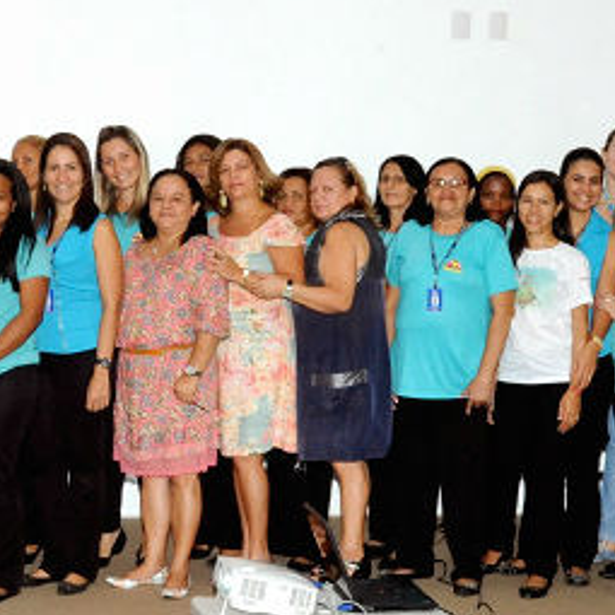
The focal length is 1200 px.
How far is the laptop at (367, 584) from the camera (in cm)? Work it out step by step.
Endpoints: (303, 511), (438, 608)
Physical size ≈ 42.3 cm
Apparent size = sqrt((438 - 303)^2 + (608 - 511)^2) = 166 px
Depth = focal length * physical size / apparent size = 1200 * 42.3 / 166 = 305.8 cm
